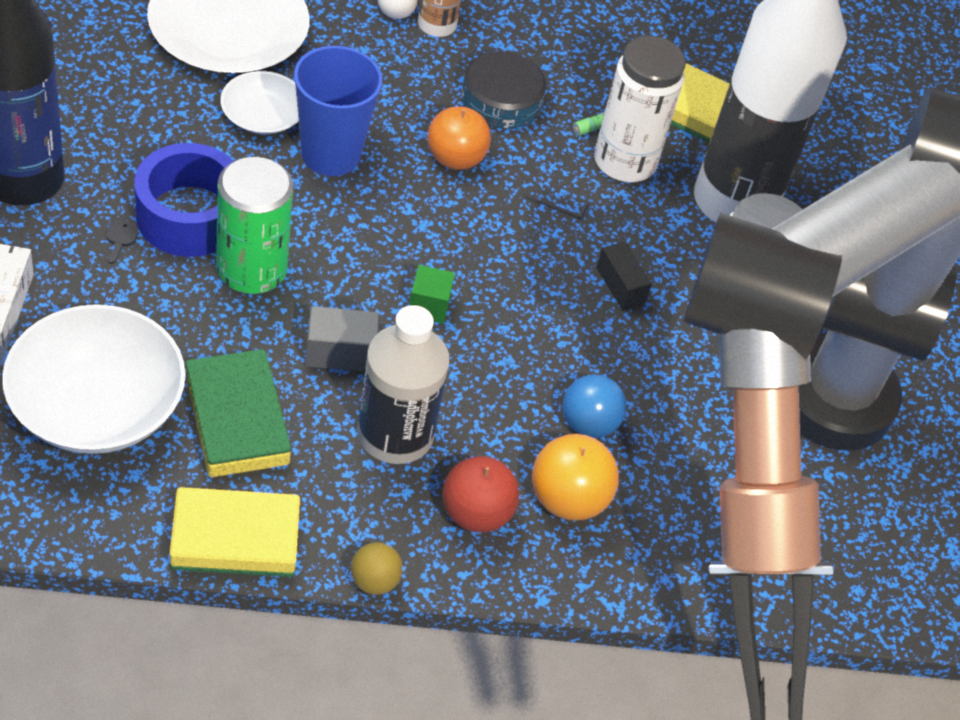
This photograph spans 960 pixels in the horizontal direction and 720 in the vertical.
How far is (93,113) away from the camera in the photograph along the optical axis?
172.9cm

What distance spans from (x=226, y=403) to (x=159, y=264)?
0.188m

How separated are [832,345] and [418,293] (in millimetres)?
377

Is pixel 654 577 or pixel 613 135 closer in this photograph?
pixel 654 577

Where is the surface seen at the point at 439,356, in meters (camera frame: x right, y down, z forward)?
(-0.034, -0.003, 1.449)

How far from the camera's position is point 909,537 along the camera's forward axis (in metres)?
1.555

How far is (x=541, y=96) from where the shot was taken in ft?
5.851

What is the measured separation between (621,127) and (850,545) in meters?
0.467

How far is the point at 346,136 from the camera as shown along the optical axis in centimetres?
167.1

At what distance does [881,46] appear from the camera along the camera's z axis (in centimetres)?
195.0

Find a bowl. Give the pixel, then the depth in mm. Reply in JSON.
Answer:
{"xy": [93, 378], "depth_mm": 1535}

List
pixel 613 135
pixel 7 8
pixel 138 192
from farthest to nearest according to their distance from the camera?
pixel 613 135, pixel 138 192, pixel 7 8

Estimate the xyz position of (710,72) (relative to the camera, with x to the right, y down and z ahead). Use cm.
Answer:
(25.0, -31.1, 188.7)

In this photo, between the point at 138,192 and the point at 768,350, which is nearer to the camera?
the point at 768,350

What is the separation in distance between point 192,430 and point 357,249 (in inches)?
10.26

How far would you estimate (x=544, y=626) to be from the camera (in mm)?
1458

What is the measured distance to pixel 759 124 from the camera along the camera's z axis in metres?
1.639

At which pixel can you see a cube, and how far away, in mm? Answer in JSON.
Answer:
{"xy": [432, 291], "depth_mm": 1606}

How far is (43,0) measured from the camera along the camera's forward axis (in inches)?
71.46
